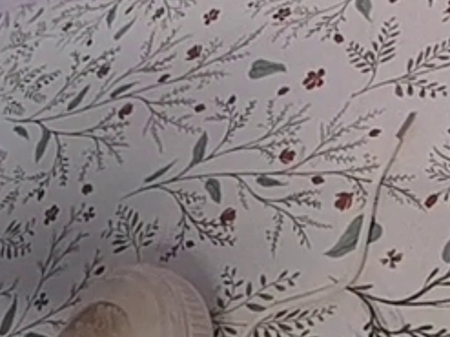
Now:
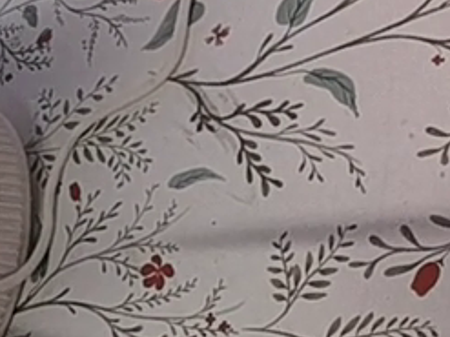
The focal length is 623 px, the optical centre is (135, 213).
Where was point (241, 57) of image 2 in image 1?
[410, 283]
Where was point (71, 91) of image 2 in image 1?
[254, 275]
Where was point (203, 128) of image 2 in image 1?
out of view
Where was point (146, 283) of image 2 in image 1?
out of view
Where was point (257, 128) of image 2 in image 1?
out of view
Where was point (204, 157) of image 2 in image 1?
out of view
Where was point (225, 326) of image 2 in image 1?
out of view
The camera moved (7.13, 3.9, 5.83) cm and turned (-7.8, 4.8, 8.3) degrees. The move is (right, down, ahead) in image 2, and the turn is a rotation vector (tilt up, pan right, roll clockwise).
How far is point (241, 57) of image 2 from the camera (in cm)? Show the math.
Same point in image 1: (410, 283)
Lens distortion: too large to triangulate
Depth by eye ≈ 24.2 cm
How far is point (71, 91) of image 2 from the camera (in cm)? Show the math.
Same point in image 1: (254, 275)
Lens distortion: small
Without the rotation = (254, 275) rotated by (7.8, -4.8, -8.3) degrees = (202, 176)
Disparity in x = 202 - 71 = 131 px
Pixels from centre = 202 - 135 = 67 px
Depth = (focal length * move right - pixels from centre * move ahead) / disparity = (623 * 7.13 - 67 * 5.83) / 131 = (4441.99 - 390.61) / 131 = 4051.38 / 131 = 30.9 cm
